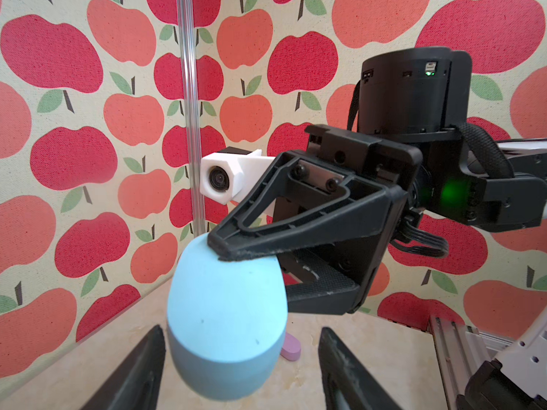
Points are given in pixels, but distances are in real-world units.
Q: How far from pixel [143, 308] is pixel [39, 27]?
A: Best guess: 64.7 cm.
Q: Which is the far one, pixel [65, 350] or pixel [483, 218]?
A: Pixel [65, 350] is more distant.
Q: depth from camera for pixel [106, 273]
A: Roughly 60.2 cm from the viewpoint.
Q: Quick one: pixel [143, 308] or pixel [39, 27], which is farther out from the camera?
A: Pixel [143, 308] is the farther one.
